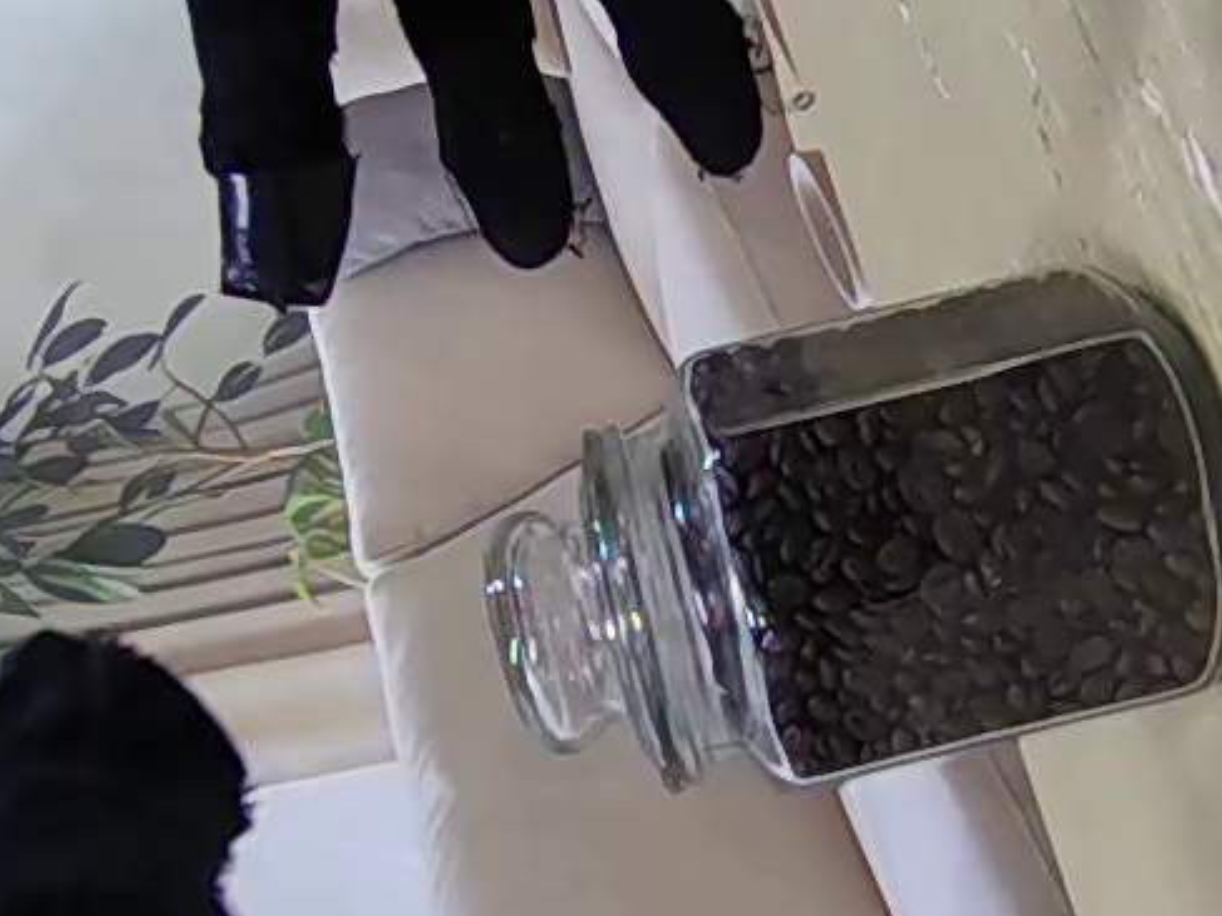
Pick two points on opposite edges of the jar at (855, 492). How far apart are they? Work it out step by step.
Real size ≈ 10.9 cm
Edge pixels: (816, 324), (919, 761)
Apparent size = sqrt((919 - 816)^2 + (761 - 324)^2) = 449 px
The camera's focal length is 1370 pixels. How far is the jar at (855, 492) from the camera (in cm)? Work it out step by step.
Distance = focal length * real size / apparent size = 1370 * 10.9 / 449 = 33.3 cm
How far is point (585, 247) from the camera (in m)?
0.880
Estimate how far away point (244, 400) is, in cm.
84.6
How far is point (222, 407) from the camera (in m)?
0.843
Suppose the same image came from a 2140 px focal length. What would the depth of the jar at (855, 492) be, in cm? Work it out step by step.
Distance = focal length * real size / apparent size = 2140 * 10.9 / 449 = 52.0 cm
